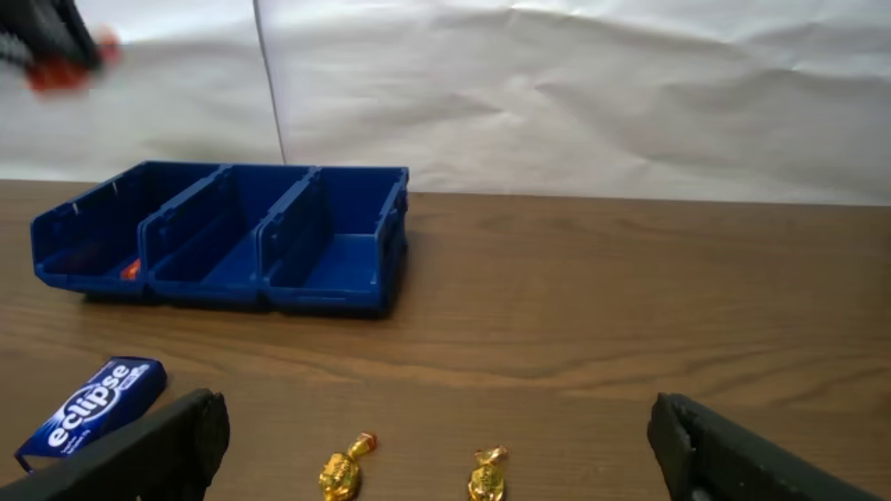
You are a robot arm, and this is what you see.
Input: the move, not forward, that aims the claw at the gold candy seen at <487, 478>?
Output: 0.023m right, 0.153m down
Input: Please give the three-axis offset from the jaws to the gold-wrapped candy seen at <341, 475>.
Output: 0.058m left, 0.153m down, 0.090m forward
Input: From where this photo was taken, how far away is the blue pack seen at <113, 398>?
Output: about 0.278m
Input: How deep is the gold candy seen at <487, 478> relative to the fingertips, in the gripper's pointing direction?
Output: about 0.089m
